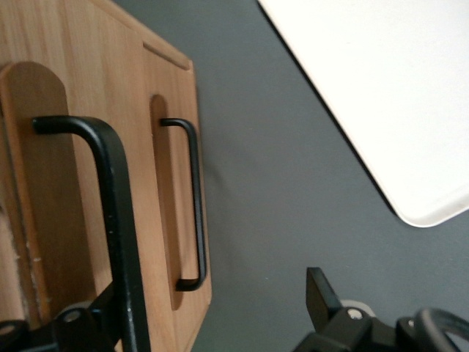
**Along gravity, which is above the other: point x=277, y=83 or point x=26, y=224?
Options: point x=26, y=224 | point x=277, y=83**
point x=26, y=224

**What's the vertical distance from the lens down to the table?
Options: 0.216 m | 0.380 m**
0.380 m

